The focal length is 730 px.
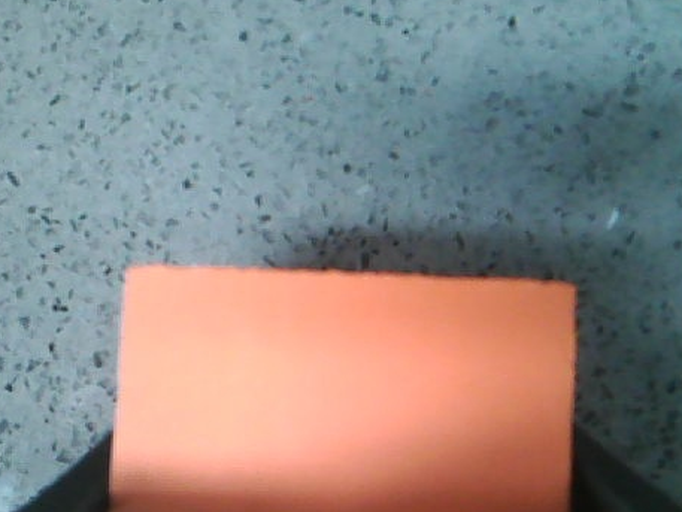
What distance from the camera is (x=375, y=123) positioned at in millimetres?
164

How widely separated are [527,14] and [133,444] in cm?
12.8

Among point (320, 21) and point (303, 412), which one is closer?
point (303, 412)

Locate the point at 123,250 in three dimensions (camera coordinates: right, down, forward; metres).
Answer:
(-0.047, -0.001, 0.159)

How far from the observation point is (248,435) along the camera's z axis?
0.312 ft

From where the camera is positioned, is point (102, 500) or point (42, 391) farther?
point (42, 391)

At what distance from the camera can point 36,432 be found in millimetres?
153

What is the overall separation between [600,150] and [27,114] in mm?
127

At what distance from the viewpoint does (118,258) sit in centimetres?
15.9

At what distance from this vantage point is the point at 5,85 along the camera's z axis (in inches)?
6.53

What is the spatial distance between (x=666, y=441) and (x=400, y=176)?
78 mm

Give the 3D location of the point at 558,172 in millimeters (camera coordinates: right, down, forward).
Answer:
(48, -18, 162)

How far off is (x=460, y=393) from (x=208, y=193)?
0.09 metres

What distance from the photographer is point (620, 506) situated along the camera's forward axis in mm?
95

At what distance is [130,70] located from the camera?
16.6 cm

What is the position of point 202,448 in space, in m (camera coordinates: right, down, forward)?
(-0.018, 0.025, 0.095)

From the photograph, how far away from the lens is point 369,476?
95mm

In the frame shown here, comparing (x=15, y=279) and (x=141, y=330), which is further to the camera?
(x=15, y=279)

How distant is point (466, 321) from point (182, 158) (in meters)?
0.09

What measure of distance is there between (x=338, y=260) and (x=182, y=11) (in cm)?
6.8

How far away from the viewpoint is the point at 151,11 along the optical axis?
0.554ft
